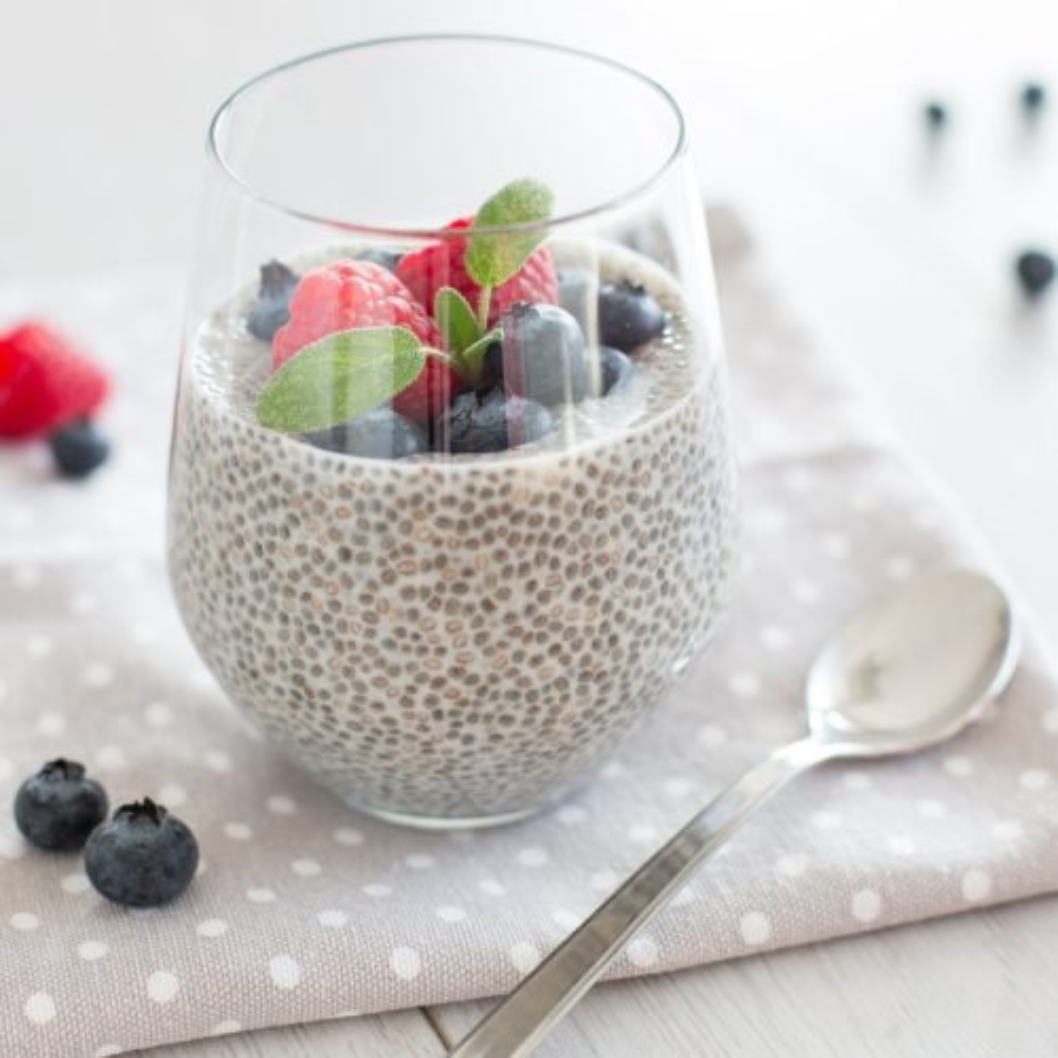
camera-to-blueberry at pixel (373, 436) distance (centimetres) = 43.3
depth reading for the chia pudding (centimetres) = 44.0
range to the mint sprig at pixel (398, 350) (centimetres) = 42.7
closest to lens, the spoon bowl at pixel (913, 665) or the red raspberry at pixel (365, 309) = red raspberry
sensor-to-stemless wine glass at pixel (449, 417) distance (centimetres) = 43.2
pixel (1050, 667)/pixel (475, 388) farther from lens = pixel (1050, 667)
